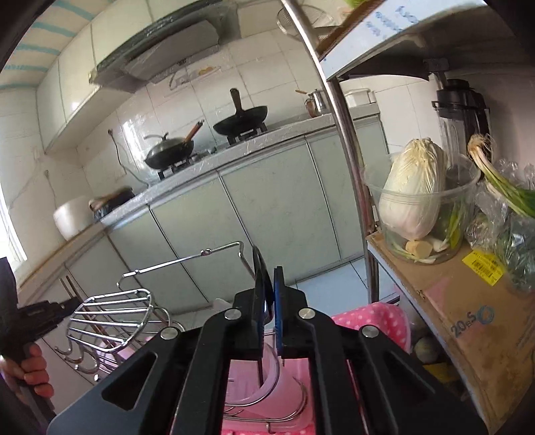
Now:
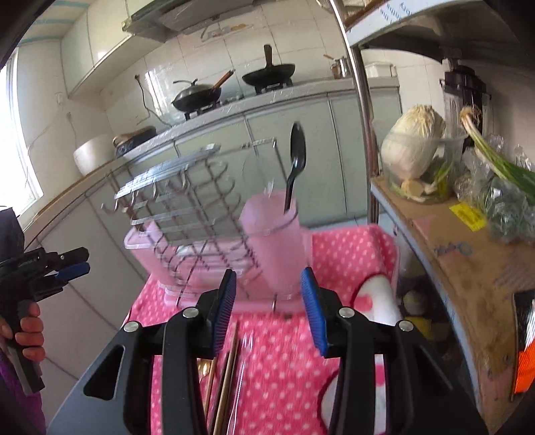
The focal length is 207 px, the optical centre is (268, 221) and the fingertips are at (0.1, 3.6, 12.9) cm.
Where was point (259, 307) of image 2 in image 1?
[252, 428]
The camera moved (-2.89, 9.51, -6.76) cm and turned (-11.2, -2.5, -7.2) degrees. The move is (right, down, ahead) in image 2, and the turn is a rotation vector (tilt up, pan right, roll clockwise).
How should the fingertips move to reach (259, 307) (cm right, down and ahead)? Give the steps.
In image 1: (252, 428)
Lens distortion: too large to triangulate
Estimated depth ≈ 27.1 cm
Right of the camera ≈ -1.3 cm
Down from the camera ≈ 12.1 cm
Offset = (right, down, depth) - fingertips = (-1.3, 12.1, 27.1) - (0.1, 3.6, 12.9) = (-1.4, 8.5, 14.2) cm
Between the fingers? no
